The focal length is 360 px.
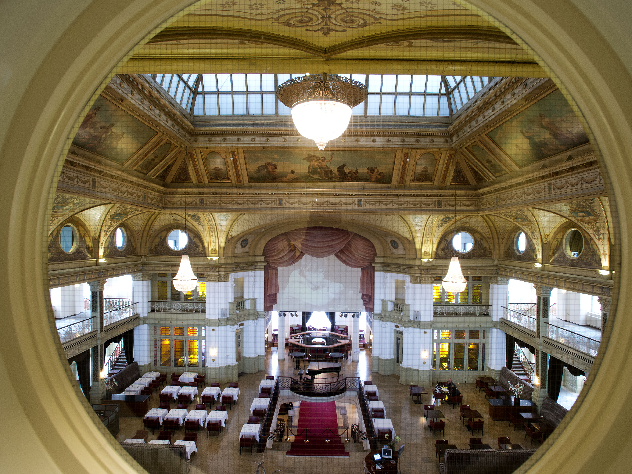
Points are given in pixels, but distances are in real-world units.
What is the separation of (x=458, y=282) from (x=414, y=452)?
3.31 meters

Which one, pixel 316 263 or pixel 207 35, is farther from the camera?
pixel 316 263

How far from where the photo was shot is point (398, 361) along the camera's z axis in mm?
10396

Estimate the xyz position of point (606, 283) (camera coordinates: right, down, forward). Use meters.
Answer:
(4.76, 0.77, 5.84)

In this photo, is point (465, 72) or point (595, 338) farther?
point (595, 338)

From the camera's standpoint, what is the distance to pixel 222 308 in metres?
9.97

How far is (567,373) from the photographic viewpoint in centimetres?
926

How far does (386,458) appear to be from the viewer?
18.2 feet

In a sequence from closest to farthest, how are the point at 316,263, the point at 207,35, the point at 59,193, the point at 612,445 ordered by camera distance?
the point at 612,445
the point at 207,35
the point at 59,193
the point at 316,263

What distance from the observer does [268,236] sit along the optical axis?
34.2ft

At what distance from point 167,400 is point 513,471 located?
28.3 ft

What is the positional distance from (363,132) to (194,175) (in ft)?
12.3

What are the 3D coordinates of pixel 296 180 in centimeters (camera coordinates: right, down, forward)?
(-41, -122, 770)

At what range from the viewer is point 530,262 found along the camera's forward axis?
841 centimetres

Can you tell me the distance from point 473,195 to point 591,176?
322 centimetres

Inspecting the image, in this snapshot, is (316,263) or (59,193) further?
(316,263)

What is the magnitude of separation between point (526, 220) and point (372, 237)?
13.0 ft

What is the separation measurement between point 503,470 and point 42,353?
5718 millimetres

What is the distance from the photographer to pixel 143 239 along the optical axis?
9.85 metres

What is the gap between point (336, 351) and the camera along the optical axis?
12169 mm

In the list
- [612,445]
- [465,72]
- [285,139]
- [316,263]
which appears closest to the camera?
[612,445]

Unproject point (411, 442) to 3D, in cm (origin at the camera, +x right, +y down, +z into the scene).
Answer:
(185, 401, 688)

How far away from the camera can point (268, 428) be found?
714 cm
